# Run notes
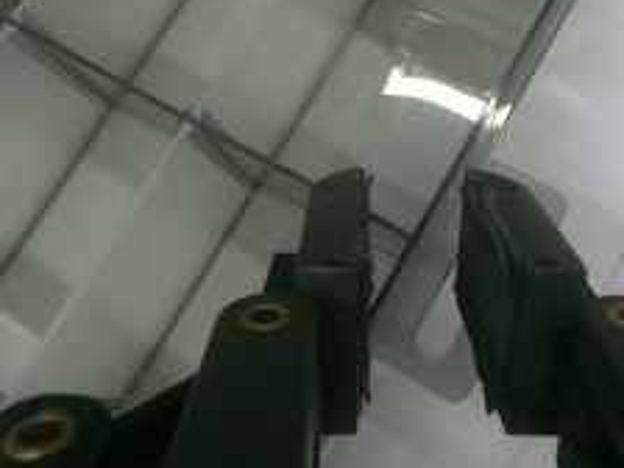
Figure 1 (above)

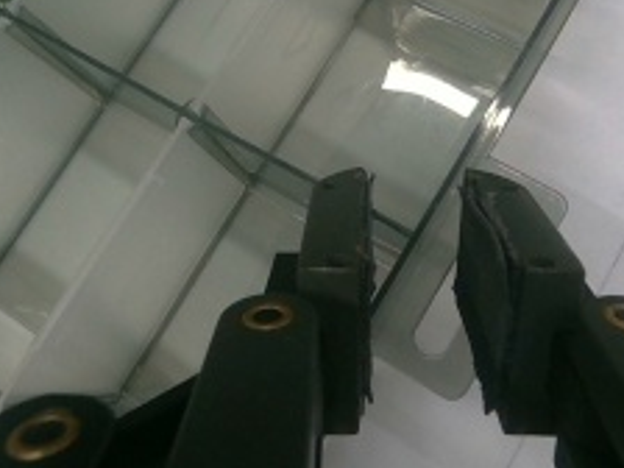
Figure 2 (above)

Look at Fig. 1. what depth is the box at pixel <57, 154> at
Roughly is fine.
Maybe 6 inches.

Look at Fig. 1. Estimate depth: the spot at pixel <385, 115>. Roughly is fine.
It's 6 inches away.

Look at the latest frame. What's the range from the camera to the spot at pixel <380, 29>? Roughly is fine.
About 6 inches.

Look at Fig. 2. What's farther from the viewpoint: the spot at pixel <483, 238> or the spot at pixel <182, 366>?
The spot at pixel <182, 366>, it's more distant.

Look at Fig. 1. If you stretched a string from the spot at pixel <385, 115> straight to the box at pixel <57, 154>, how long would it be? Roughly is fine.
Close to 3 inches.

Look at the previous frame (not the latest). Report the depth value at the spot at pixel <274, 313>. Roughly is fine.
The camera is 3 inches from the spot at pixel <274, 313>.

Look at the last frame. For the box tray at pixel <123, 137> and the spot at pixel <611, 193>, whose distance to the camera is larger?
The more distant is the box tray at pixel <123, 137>.

